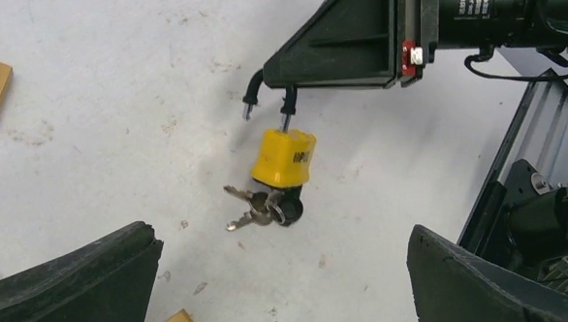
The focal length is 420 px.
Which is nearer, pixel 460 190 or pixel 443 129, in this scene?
pixel 460 190

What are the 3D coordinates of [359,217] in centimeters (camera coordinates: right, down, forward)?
(6.4, 4.8, 35.3)

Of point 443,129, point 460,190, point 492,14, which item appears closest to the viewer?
point 492,14

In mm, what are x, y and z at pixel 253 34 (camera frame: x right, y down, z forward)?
(-28, -115, 392)

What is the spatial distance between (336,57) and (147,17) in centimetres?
17.7

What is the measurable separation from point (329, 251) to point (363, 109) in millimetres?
154

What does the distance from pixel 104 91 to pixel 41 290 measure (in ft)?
0.81

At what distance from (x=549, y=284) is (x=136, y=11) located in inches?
18.42

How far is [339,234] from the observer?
33.8cm

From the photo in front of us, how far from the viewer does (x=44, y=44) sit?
0.990 feet

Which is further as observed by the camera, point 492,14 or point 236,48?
point 236,48

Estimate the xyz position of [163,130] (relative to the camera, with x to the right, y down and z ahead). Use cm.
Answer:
(-8.8, -2.2, 31.2)

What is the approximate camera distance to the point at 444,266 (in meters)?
0.11

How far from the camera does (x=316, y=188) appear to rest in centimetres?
34.8

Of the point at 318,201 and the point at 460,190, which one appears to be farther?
the point at 460,190

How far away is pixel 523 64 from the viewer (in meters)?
0.60

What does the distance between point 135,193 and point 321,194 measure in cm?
14.6

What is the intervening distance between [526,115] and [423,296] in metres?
0.50

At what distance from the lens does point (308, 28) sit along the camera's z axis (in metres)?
0.26

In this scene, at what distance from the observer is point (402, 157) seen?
0.41 meters

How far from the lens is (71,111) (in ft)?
0.95

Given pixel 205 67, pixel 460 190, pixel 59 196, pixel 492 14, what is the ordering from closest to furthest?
pixel 492 14 < pixel 59 196 < pixel 205 67 < pixel 460 190

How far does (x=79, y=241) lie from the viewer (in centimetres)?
25.7
